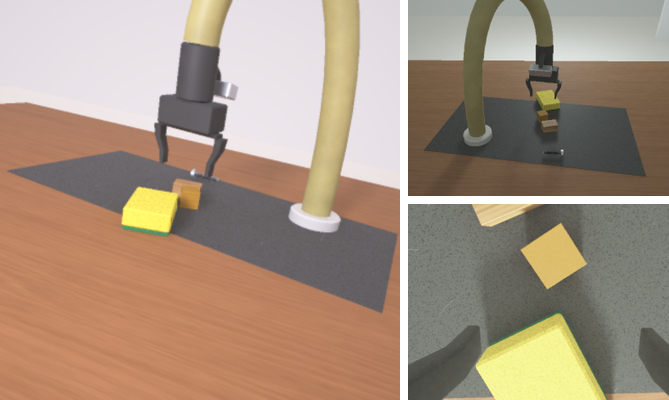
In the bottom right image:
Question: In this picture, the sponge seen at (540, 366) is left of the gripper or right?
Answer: left

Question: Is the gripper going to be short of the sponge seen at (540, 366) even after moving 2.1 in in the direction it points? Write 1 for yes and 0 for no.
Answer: 0

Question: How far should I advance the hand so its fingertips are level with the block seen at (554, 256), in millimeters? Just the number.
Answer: 45

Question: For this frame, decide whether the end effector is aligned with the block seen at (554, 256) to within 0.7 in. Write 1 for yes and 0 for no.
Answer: 0

